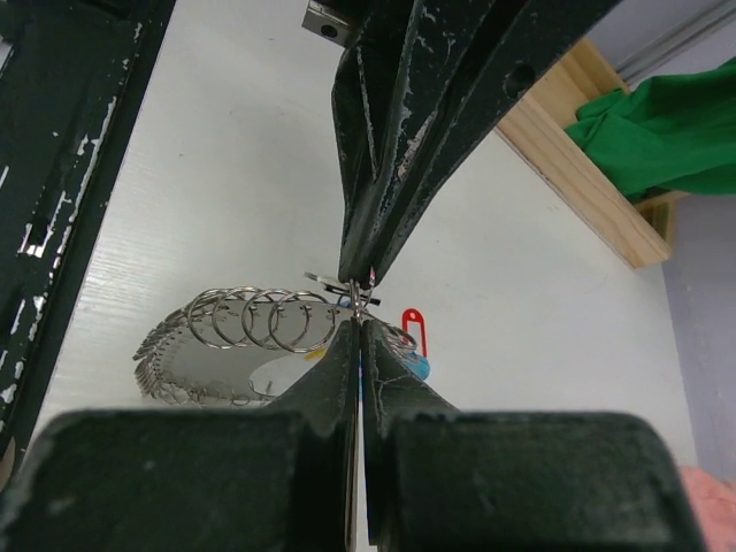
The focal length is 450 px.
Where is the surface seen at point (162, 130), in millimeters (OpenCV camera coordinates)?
(-144, -103, 314)

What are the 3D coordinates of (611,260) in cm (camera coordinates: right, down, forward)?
(31.9, -2.2, 58.5)

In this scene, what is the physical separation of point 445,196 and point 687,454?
1.477 feet

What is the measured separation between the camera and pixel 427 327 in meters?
0.389

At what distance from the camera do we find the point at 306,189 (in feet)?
1.191

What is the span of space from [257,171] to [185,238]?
7.9 centimetres

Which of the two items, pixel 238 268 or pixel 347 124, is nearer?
pixel 347 124

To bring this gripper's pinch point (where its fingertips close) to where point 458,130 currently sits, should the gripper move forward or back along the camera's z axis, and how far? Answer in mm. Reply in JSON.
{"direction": "back", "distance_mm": 22}

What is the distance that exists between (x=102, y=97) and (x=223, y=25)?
0.412ft

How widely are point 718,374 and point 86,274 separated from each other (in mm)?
715

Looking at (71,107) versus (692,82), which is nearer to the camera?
(71,107)

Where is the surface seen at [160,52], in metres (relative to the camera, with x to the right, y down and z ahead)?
(-0.154, -0.167, 0.330)

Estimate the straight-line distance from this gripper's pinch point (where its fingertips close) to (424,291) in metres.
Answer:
0.255

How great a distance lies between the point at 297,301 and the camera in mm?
145

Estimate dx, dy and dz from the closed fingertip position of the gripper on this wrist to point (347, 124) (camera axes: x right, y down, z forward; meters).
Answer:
(-0.006, -0.073, 0.017)

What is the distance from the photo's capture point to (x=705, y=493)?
446 mm

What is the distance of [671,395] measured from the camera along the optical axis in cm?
57.1

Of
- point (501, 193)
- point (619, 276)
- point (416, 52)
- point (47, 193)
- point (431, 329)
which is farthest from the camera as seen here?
point (619, 276)

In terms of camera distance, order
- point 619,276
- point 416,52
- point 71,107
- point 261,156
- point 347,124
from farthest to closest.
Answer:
1. point 619,276
2. point 261,156
3. point 71,107
4. point 347,124
5. point 416,52

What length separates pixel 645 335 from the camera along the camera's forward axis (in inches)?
22.82

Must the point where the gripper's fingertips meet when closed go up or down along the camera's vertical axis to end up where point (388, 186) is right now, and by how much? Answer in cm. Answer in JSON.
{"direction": "up", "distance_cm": 4.4}

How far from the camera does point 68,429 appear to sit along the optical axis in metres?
0.034

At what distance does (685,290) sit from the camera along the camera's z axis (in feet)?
2.101

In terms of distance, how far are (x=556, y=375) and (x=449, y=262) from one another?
0.168m

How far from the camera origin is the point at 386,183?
134mm

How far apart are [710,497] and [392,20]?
0.544 meters

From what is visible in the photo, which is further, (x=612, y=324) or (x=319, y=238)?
(x=612, y=324)
